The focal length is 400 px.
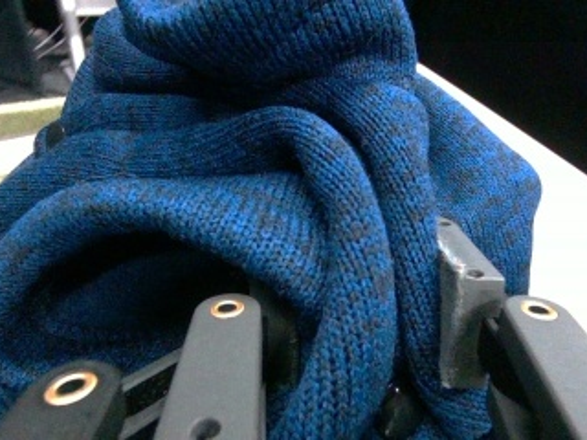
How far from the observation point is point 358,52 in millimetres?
87

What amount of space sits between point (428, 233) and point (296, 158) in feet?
0.106

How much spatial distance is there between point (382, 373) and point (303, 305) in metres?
0.020

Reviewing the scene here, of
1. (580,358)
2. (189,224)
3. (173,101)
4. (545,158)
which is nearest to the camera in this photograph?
(580,358)

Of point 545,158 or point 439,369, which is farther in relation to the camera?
point 545,158

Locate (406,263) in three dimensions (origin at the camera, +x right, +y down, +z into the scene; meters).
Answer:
(0.023, 0.009, 0.081)

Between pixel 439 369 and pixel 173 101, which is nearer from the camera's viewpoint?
pixel 439 369

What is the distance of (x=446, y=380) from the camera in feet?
0.253

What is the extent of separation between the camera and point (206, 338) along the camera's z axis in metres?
0.066

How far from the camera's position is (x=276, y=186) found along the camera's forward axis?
86mm

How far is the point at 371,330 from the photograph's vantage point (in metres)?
0.072

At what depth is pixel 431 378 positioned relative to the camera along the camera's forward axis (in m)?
0.080

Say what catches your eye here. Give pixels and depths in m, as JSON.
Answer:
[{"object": "blue knit", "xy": [255, 184], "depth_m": 0.086}]

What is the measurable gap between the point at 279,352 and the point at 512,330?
0.137ft

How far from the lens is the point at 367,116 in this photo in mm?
86

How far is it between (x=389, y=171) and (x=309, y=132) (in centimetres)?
1.9

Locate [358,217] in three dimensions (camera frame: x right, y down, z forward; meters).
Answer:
(0.013, -0.001, 0.077)

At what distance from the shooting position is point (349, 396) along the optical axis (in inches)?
2.79
